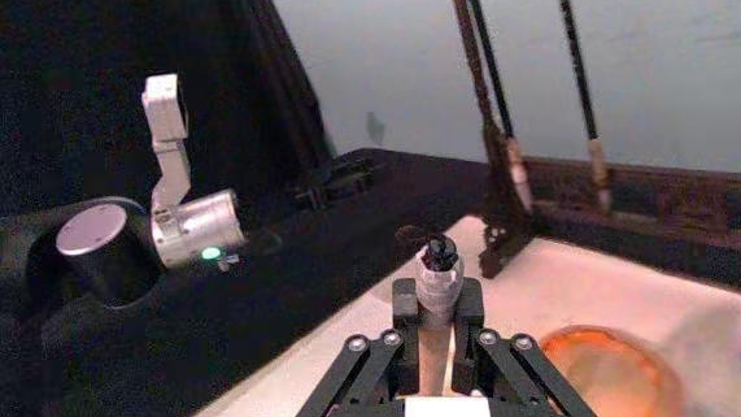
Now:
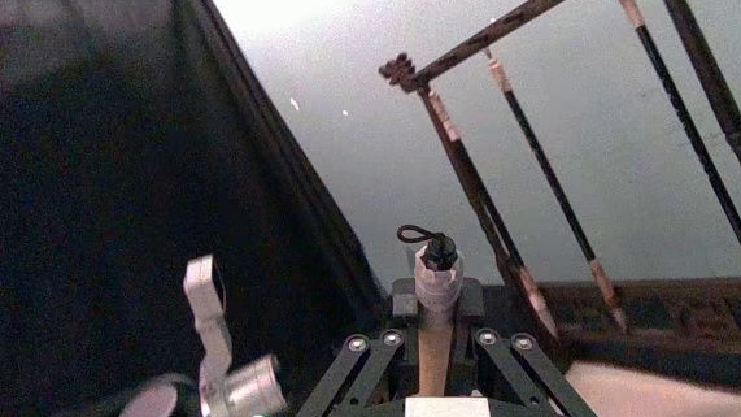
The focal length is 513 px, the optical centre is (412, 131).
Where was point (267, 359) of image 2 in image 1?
[226, 193]
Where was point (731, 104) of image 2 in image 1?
out of view
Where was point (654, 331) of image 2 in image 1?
[635, 216]
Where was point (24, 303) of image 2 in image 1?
out of view
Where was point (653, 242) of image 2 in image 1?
[633, 136]
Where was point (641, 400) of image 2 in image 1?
[601, 277]
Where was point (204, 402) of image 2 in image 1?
[156, 226]
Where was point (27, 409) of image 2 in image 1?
out of view
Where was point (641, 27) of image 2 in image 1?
out of view
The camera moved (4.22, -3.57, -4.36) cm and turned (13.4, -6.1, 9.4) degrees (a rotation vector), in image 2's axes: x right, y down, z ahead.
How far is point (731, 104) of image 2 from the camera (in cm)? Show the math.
In image 1: out of view, so can't triangulate
Depth by eye ≈ 30.4 cm
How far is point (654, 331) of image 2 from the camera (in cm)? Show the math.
In image 1: (635, 216)
Lens distortion: small
Corrected for the turn = (635, 216) rotated by (-13.4, 6.1, -9.4) degrees = (743, 307)
Disparity in x = 743 - 654 = 89 px
Pixels from centre = 743 - 412 = 331 px
Depth = (focal length × move right - pixels from centre × move ahead) / disparity = (513 × 4.22 - 331 × (-4.36)) / 89 = (2164.86 - (-1443.16)) / 89 = 3608.02 / 89 = 40.5 cm
